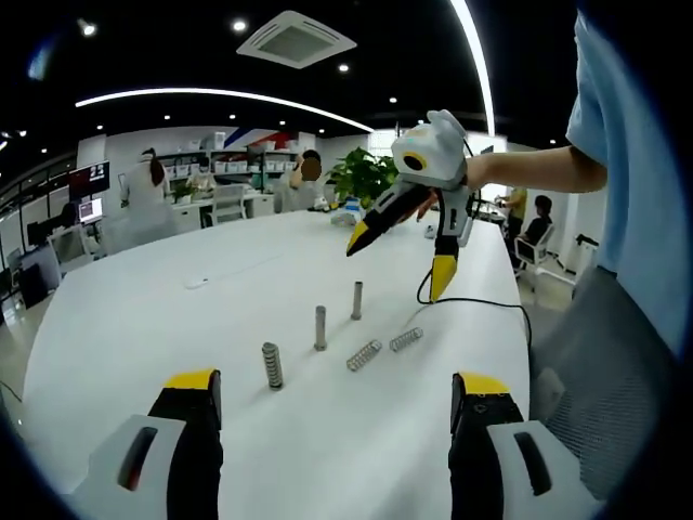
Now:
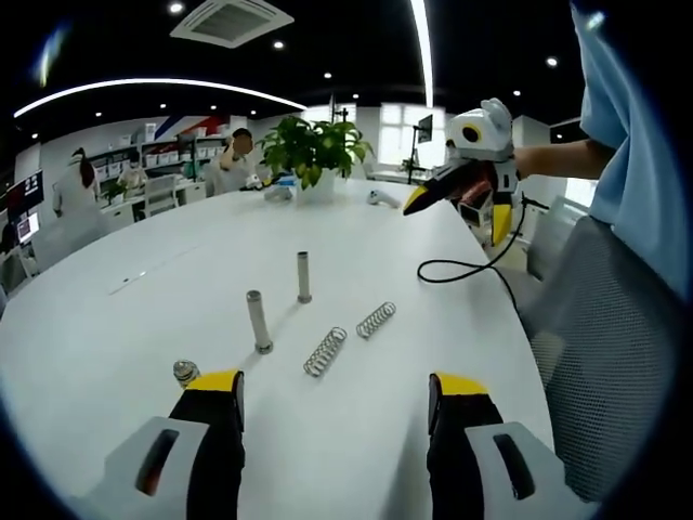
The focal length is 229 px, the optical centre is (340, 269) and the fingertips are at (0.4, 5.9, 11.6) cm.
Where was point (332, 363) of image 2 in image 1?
[368, 366]
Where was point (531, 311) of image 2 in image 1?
[539, 348]
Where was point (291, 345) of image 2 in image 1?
[340, 348]
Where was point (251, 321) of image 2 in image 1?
[316, 327]
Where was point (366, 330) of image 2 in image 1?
[397, 346]
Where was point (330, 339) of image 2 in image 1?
[369, 348]
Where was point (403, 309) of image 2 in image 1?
[429, 333]
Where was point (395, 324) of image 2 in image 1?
[421, 344]
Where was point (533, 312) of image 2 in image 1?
[541, 349]
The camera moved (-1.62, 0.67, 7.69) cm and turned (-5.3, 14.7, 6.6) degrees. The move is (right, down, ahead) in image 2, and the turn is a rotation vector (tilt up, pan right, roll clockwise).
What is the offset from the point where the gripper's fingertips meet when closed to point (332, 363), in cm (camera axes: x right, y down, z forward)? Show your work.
In image 1: (368, 366)
Lens distortion: small
With the camera's turn undone = (368, 366) rotated by (5.3, -14.7, -6.6) degrees = (318, 341)
Disparity in y = 341 − 363 = -22 px
Pixels from centre = 341 − 269 = 72 px
Depth = (focal length × move down − pixels from centre × move ahead) / disparity = (229 × 0.67 − 72 × 7.69) / (-22) = (153.43 − 553.68) / (-22) = -400.25 / (-22) = 18.2 cm
Right of the camera ≈ -0.6 cm
Down from the camera ≈ 7.9 cm
From the fingertips = (right, down, depth) − fingertips = (-0.6, 7.9, 18.2) − (0.4, 5.9, 11.6) = (-1.0, 2.0, 6.6) cm
Between the fingers? no
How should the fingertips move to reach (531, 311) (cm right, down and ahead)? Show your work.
In image 1: (539, 348)
Lens distortion: too large to triangulate
Estimated depth ≈ 21.8 cm
Right of the camera ≈ 24.9 cm
Down from the camera ≈ 5.5 cm
From the fingertips = (right, down, depth) − fingertips = (24.9, 5.5, 21.8) − (0.4, 5.9, 11.6) = (24.5, -0.4, 10.2) cm
Between the fingers? no
